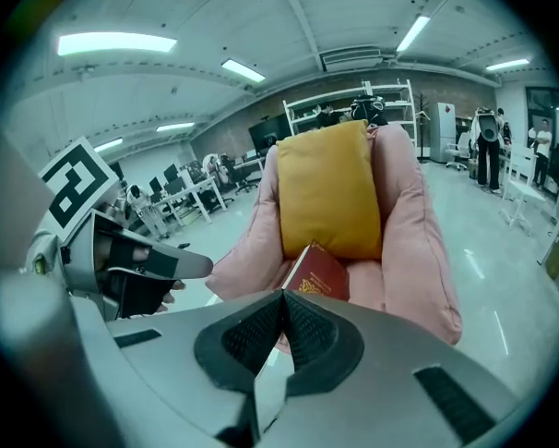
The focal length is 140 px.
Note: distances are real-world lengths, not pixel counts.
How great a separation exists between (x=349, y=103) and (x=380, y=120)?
6.559ft

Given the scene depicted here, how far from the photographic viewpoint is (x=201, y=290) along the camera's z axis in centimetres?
117.3

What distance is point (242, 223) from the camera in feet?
7.088

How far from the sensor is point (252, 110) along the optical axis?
3483 mm

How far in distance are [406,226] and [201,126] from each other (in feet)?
20.811

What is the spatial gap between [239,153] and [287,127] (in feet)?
6.202

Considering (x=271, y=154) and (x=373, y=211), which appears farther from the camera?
(x=271, y=154)

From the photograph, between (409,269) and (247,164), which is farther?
(247,164)

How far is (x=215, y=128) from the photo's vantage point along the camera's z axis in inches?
165.63

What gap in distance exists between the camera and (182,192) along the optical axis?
7.539ft

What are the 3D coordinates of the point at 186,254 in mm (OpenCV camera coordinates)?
(-77, 25, 103)

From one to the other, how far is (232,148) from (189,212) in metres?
2.632

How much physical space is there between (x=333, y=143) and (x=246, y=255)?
465mm

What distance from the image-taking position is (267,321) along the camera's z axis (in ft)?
0.279

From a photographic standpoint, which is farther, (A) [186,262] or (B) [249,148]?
(B) [249,148]

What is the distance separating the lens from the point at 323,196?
1.414ft

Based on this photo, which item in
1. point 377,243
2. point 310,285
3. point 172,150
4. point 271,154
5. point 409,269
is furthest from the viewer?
point 172,150

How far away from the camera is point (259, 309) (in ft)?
0.260

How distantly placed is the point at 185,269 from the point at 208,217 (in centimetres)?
284.5

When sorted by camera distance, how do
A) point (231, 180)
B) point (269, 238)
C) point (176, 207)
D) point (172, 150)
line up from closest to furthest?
point (269, 238) < point (176, 207) < point (231, 180) < point (172, 150)

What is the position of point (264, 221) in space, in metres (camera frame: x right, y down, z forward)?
(-0.058, -0.011, 0.527)

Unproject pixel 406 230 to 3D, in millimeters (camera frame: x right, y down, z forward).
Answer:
(322, 17, 278)

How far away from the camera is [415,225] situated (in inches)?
10.39
